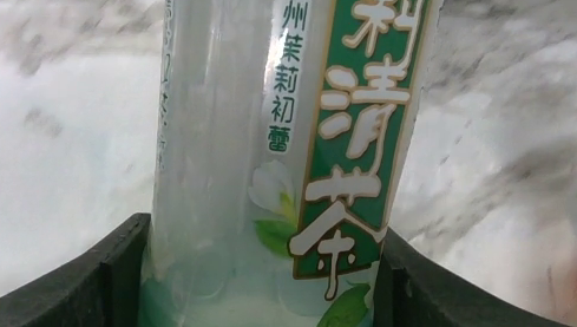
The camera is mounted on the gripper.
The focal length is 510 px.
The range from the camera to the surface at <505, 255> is 184 mm.
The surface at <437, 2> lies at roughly 94 mm from the camera.
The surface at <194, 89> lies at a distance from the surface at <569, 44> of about 126 mm.
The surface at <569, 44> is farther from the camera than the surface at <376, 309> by 48 mm.
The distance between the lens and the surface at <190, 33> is 90 mm.
